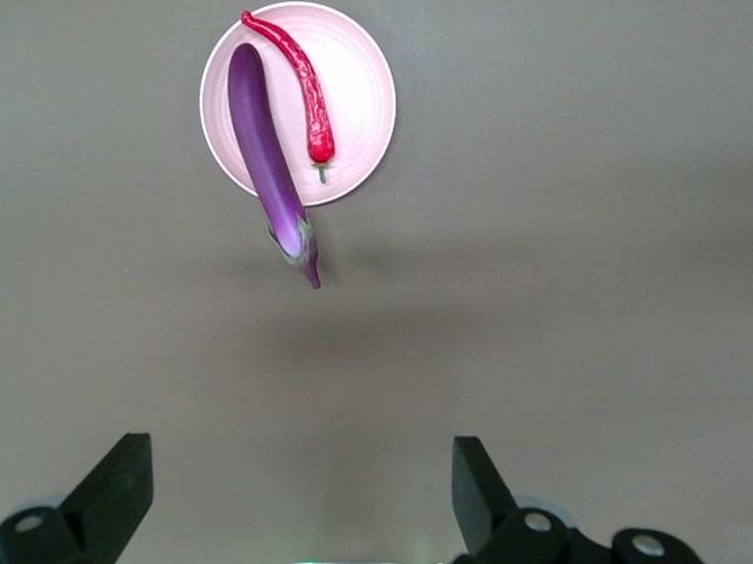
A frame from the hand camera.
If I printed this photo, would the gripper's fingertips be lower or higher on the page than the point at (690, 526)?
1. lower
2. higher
2

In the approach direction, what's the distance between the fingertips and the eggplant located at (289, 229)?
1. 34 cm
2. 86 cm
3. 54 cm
1

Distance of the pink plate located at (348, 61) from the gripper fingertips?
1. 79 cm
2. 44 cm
2

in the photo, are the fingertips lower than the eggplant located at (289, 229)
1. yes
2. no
1

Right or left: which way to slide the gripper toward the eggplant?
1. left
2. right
1

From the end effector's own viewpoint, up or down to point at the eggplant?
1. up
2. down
1

